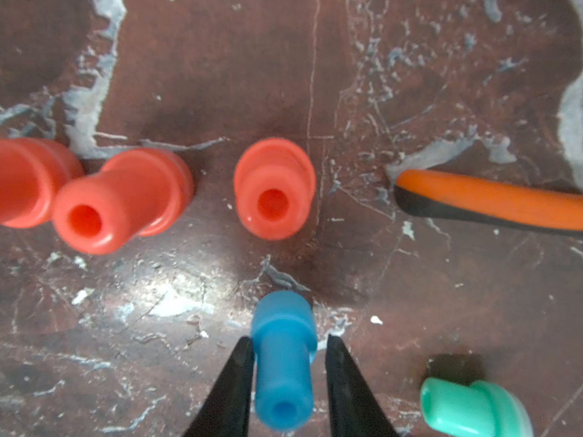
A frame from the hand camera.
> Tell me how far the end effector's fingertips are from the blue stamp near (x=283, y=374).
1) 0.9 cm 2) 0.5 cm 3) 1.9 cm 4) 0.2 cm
3
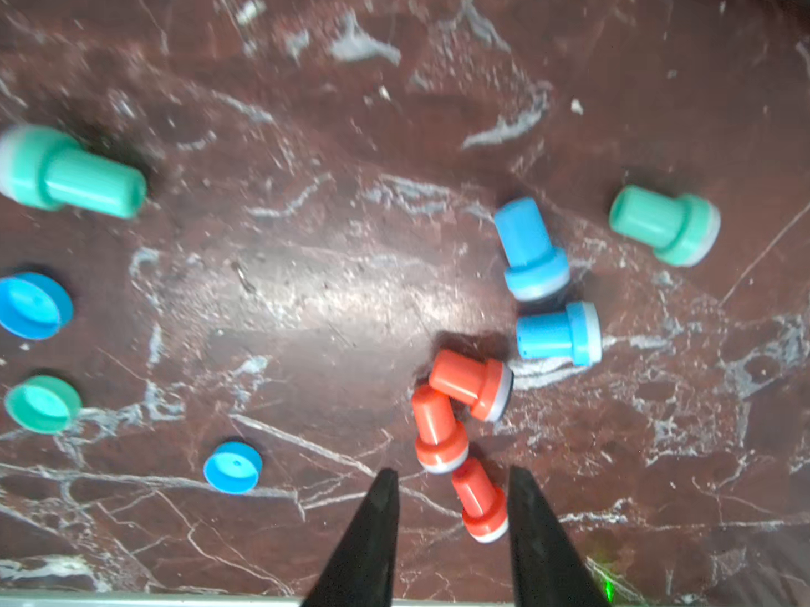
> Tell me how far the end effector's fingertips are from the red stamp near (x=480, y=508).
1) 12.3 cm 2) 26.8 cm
1
